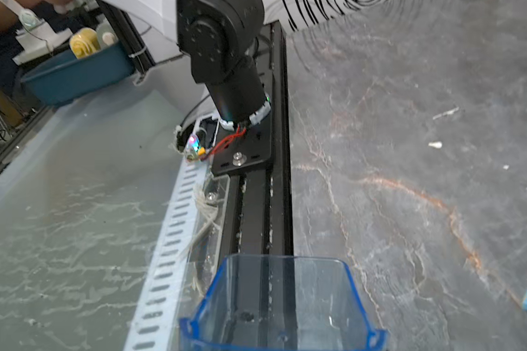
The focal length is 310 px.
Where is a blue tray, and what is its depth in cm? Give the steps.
Pixel: (66, 77)
Endpoints: (31, 91), (124, 52)
Size in pixels = √((124 − 31)² + (91 − 52)²) = 101 px
True size ≈ 22.1 cm
Distance from the camera = focal length × true size ÷ size in pixels = 310 × 22.1 ÷ 101 = 67.8 cm
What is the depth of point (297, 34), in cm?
55.6
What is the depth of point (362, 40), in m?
0.462
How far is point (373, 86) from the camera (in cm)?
37.2
